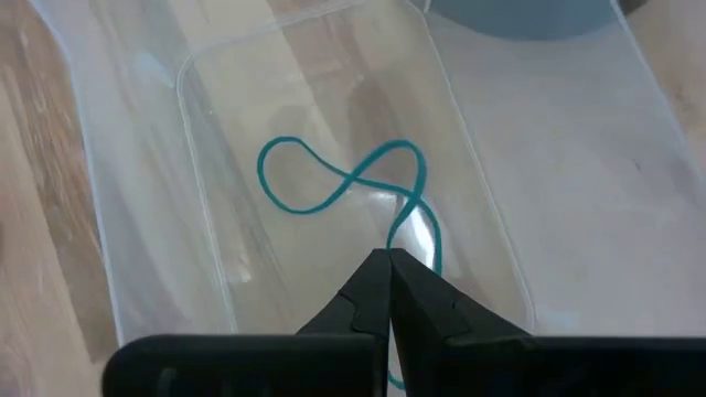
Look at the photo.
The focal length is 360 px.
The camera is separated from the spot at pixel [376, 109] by 15.8 cm.
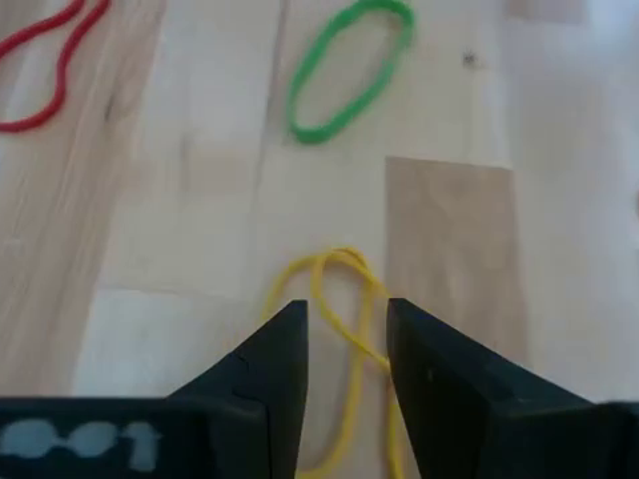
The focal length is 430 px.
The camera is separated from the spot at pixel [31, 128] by 14.2 cm.
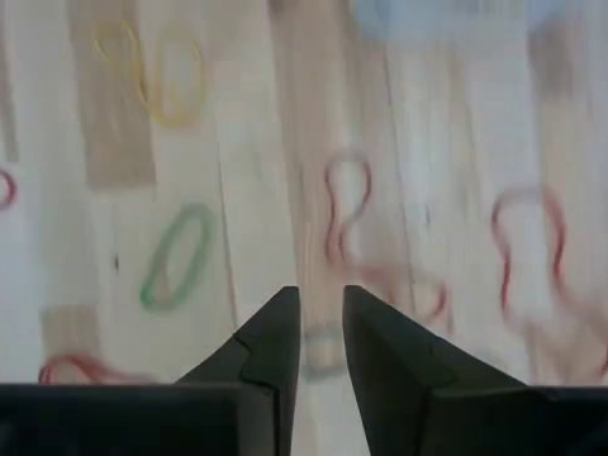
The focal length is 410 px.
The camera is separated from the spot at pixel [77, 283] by 27.2 cm.
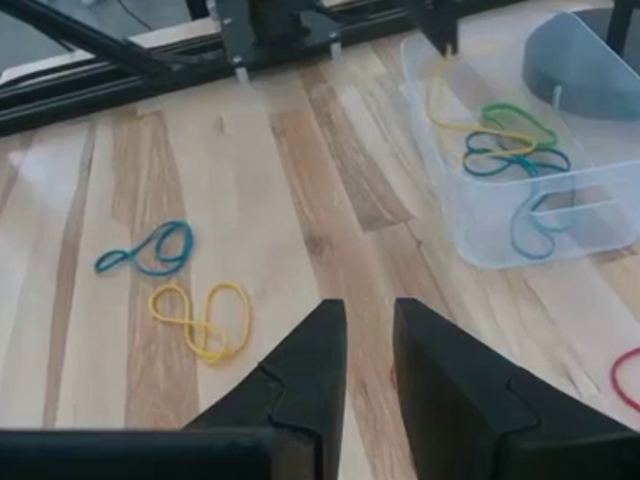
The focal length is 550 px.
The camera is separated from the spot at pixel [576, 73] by 45.7 cm.
